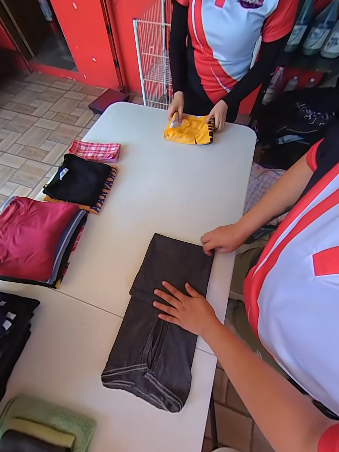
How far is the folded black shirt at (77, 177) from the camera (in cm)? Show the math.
Edges: (44, 186), (96, 202)
Physical size ≈ 19.9 cm
Size in pixels = √((96 - 44)² + (202 - 186)²) = 54 px
Focal length ≈ 170 px
Distance = focal length · physical size / size in pixels = 170 · 19.9 / 54 = 62.6 cm
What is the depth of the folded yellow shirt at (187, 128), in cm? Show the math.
Edges: (164, 131), (213, 136)
Physical size ≈ 22.0 cm
Size in pixels = √((213 - 164)² + (136 - 131)²) = 49 px
Distance = focal length · physical size / size in pixels = 170 · 22.0 / 49 = 76.3 cm
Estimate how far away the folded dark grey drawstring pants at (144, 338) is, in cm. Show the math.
Edges: (194, 244), (142, 399)
Physical size ≈ 44.6 cm
Size in pixels = √((194 - 142)² + (399 - 244)²) = 163 px
Distance = focal length · physical size / size in pixels = 170 · 44.6 / 163 = 46.5 cm
